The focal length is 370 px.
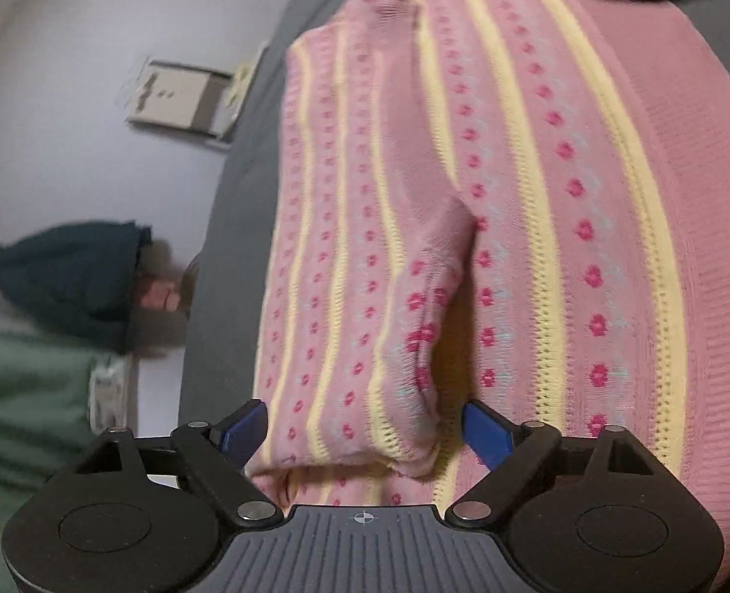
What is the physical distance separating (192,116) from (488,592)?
2.08 metres

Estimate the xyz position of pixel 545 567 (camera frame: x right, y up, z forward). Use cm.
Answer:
(3.0, -4.3, 4.2)

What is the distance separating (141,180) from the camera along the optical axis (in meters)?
1.56

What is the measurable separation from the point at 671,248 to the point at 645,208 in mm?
21

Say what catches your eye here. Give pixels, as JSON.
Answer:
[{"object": "pink knitted garment", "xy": [537, 182]}]

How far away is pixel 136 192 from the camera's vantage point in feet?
5.11

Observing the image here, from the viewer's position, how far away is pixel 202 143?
5.456 feet

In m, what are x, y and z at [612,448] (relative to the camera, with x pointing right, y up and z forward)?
(0.067, -0.039, 0.076)

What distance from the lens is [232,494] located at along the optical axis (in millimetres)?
64

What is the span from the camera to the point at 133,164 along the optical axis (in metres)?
1.53

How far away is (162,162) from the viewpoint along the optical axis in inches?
62.75

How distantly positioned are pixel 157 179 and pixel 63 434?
1290 mm

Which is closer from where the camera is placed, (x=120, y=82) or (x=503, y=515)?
(x=503, y=515)

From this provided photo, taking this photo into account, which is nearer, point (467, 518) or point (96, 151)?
point (467, 518)

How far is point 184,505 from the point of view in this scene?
2.24 inches

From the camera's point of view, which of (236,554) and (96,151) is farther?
(96,151)

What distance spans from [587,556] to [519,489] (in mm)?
24

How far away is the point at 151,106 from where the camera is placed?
1511 millimetres
